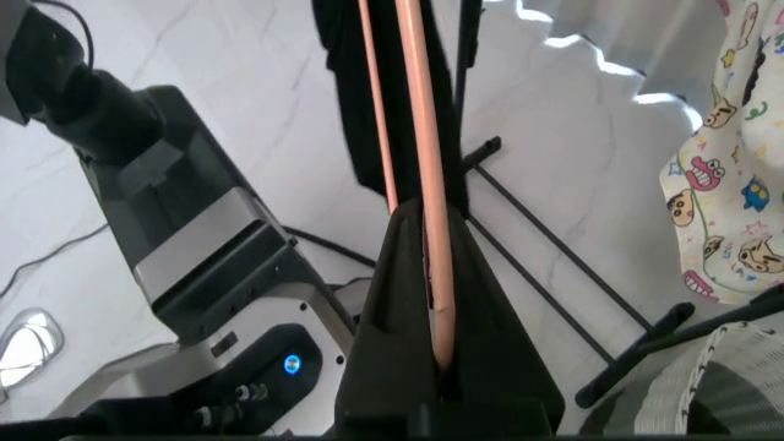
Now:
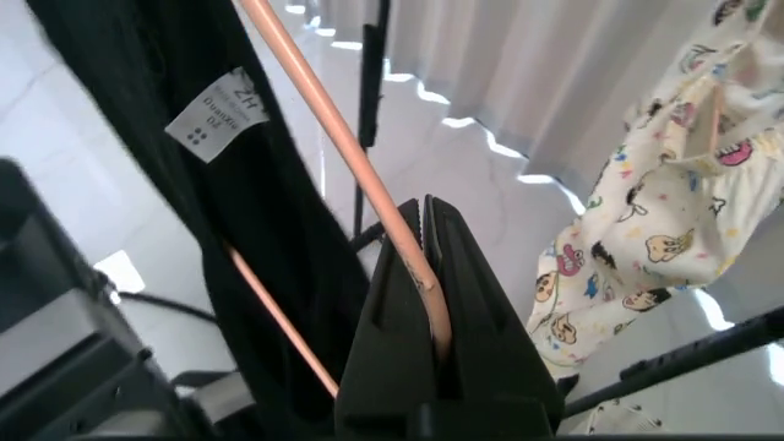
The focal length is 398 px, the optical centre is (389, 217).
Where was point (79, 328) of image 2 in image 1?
[243, 217]
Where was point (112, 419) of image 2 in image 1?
[276, 288]
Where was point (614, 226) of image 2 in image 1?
[762, 119]
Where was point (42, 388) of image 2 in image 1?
[223, 263]
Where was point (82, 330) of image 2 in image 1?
[246, 218]
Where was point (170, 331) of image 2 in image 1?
hidden
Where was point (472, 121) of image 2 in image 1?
[578, 39]
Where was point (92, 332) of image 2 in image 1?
[254, 220]
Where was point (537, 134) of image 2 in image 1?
[658, 45]
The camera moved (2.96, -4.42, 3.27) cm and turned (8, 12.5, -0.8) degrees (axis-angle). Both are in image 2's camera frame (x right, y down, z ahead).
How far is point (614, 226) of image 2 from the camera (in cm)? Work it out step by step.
Match in image 1: (762, 119)
Lens distortion: small
Corrected for the turn = (762, 119) rotated by (-8, -12.5, 0.8) degrees = (620, 190)
Parallax in y = 190 − 226 = -36 px
Pixels from centre = 190 − 217 = -27 px
Depth = (focal length × move down − pixels from centre × move ahead) ÷ parallax = (398 × (-4.42) − (-27) × 3.27) ÷ (-36) = (-1759.16 − (-88.29)) ÷ (-36) = -1670.87 ÷ (-36) = 46.4 cm
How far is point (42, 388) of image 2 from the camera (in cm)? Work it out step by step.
Match in image 1: (223, 263)
Lens distortion: too large to triangulate
Estimated depth ≈ 32.1 cm
